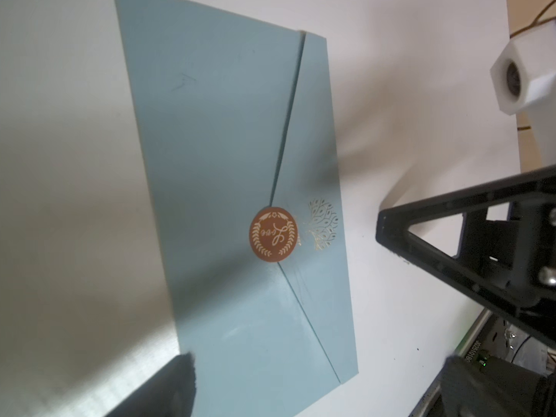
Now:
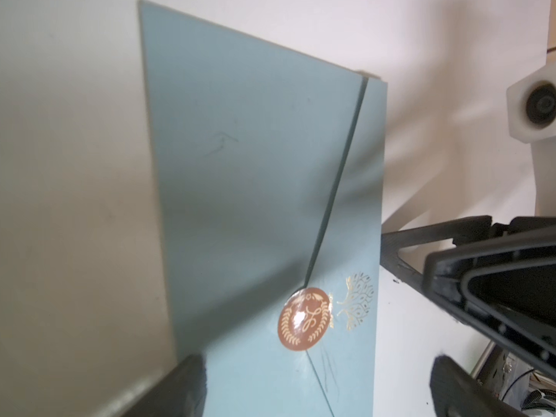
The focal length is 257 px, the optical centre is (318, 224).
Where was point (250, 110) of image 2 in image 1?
[207, 56]
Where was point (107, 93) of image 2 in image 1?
[101, 38]
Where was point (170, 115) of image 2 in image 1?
[145, 56]
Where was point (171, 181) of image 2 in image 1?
[149, 104]
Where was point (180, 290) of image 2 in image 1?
[161, 187]
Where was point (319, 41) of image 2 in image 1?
[260, 7]
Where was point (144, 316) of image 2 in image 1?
[135, 203]
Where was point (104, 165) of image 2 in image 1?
[100, 87]
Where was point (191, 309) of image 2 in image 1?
[172, 204]
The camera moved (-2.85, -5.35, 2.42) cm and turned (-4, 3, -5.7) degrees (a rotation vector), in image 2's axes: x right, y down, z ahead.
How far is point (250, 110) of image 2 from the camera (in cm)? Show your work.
Same point in image 1: (207, 56)
Lens distortion: small, but non-square pixels can throw off triangulation
Depth ~ 9.5 cm
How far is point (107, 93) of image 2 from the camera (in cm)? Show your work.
Same point in image 1: (101, 38)
Lens distortion: small, but non-square pixels can throw off triangulation
Depth ~ 7.1 cm
